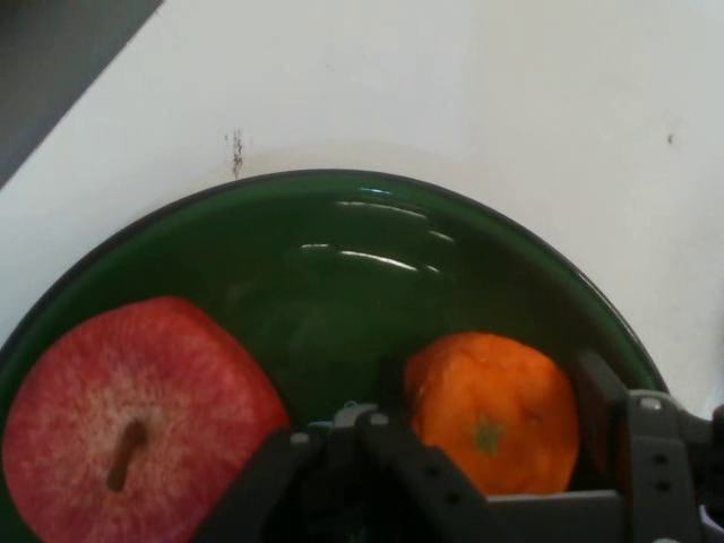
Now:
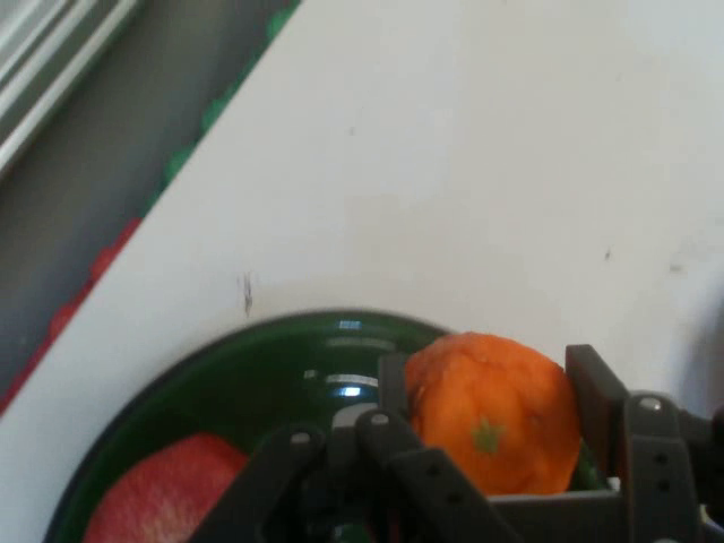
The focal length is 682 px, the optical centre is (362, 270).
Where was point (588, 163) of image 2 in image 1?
[655, 31]
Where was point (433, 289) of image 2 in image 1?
[461, 164]
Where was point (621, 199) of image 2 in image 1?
[691, 76]
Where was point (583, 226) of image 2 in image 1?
[644, 104]
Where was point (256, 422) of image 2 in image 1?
[239, 300]
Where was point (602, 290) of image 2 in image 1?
[661, 179]
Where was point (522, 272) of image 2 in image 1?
[568, 151]
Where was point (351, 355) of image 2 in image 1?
[359, 228]
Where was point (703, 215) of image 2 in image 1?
out of view
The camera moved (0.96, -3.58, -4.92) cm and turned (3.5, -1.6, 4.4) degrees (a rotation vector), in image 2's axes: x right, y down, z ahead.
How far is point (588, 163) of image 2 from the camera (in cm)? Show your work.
In image 1: (655, 31)
Lens distortion: small
Without the rotation = (655, 31) rotated by (-3.5, 1.6, -4.4) degrees = (654, 52)
Shift in y = 52 − 163 = -111 px
Pixels from centre = 52 − 270 = -218 px
Depth = (focal length × move down − pixels from centre × move ahead) ÷ shift = (682 × (-3.58) − (-218) × (-4.92)) ÷ (-111) = (-2441.56 − 1072.56) ÷ (-111) = -3514.12 ÷ (-111) = 31.7 cm
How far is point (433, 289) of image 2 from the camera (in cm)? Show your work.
In image 1: (461, 164)
Lens distortion: small
Without the rotation = (461, 164) rotated by (-3.5, 1.6, -4.4) degrees = (473, 198)
Shift in y = 198 − 289 = -91 px
Pixels from centre = 198 − 270 = -72 px
Depth = (focal length × move down − pixels from centre × move ahead) ÷ shift = (682 × (-3.58) − (-72) × (-4.92)) ÷ (-91) = (-2441.56 − 354.24) ÷ (-91) = -2795.8 ÷ (-91) = 30.7 cm
